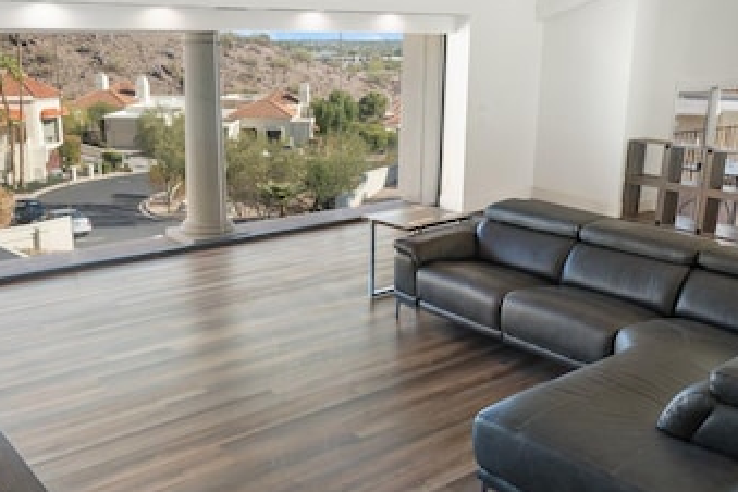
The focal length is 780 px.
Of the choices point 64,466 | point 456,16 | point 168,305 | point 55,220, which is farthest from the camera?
point 456,16

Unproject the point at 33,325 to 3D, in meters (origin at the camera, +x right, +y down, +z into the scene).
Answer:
(-2.31, 0.55, 5.32)

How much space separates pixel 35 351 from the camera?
16.0 ft

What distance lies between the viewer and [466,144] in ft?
28.8

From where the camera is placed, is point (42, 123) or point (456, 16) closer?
point (42, 123)

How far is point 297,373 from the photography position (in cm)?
460

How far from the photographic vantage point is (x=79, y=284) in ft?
20.5

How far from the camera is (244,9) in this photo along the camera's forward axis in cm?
678

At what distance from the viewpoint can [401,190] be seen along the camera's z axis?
9.56 m

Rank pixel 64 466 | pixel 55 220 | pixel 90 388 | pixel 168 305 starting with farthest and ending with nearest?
pixel 55 220
pixel 168 305
pixel 90 388
pixel 64 466

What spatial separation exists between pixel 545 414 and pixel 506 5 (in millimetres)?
6565

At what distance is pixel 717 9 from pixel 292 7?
199 inches

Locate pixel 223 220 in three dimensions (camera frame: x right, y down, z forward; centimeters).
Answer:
(-140, -24, 746)

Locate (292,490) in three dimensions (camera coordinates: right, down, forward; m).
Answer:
(-0.34, 1.08, 3.41)

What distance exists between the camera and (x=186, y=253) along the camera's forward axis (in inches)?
280

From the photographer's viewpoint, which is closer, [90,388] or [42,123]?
[90,388]

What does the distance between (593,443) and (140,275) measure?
453 cm

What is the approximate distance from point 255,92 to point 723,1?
17.8 feet

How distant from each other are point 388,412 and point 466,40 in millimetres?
5481

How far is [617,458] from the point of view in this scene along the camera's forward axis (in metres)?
2.81

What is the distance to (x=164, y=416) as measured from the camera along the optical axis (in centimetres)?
405

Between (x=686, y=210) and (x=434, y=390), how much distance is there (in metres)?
5.42
